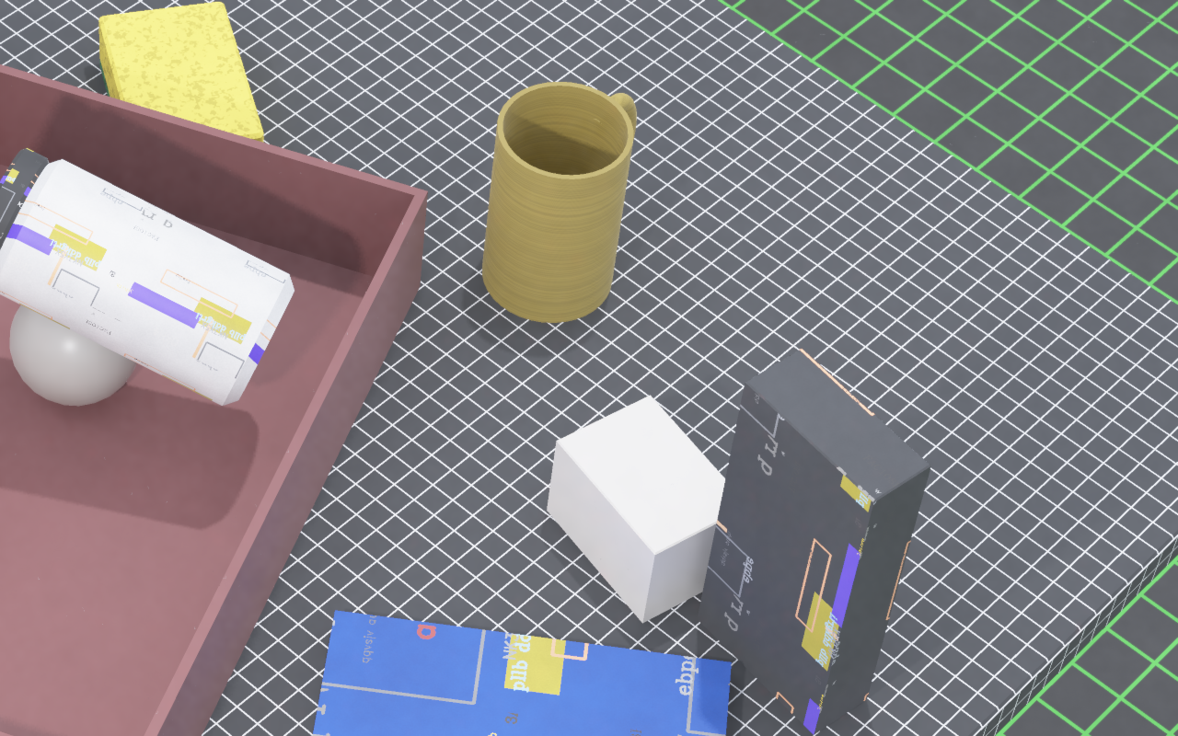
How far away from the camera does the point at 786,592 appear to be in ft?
5.16

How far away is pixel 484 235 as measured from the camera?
1.81 metres

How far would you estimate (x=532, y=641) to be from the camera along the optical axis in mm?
1621

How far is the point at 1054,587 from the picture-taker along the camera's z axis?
5.547 ft

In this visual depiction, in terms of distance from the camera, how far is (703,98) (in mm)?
1903

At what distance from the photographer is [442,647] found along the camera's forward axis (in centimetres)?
161.4

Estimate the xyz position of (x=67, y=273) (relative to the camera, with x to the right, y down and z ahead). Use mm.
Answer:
(-254, -46, 1598)

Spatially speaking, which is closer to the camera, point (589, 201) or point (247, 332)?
point (247, 332)

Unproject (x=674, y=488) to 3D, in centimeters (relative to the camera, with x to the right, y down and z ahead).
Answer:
(4.2, 6.0, 163.5)

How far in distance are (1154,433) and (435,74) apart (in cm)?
46.2

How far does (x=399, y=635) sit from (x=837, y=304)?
1.122ft

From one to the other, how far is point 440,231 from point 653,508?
0.26 metres

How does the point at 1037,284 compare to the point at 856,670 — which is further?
the point at 1037,284

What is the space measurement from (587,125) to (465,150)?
0.12m

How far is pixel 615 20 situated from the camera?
1.94 m

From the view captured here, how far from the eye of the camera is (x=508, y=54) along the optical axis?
6.270 ft

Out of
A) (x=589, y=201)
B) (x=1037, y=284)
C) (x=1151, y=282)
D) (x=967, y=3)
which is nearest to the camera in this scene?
(x=589, y=201)
